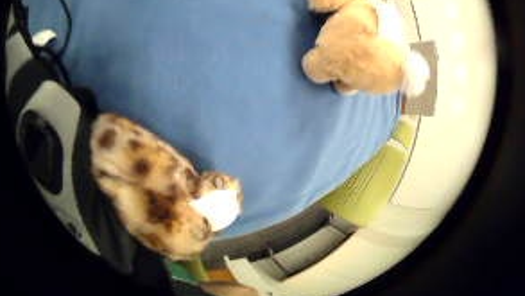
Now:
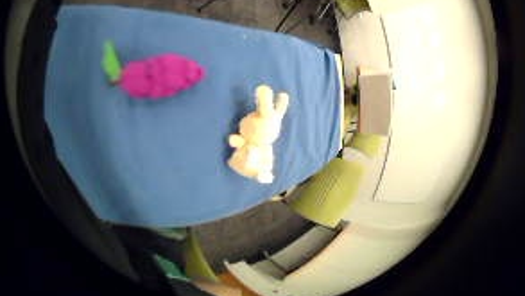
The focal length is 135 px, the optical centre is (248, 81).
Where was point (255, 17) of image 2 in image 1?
out of view
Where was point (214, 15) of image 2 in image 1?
out of view
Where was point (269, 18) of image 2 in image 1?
out of view
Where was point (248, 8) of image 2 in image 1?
out of view
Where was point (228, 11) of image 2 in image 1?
out of view
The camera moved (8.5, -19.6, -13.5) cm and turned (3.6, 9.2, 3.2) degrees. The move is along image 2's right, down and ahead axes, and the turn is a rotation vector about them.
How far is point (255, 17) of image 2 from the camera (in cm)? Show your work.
Match in image 1: out of view, so can't triangulate
Estimated depth ≈ 126.1 cm
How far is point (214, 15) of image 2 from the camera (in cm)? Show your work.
Match in image 1: out of view, so can't triangulate
Estimated depth ≈ 104.8 cm
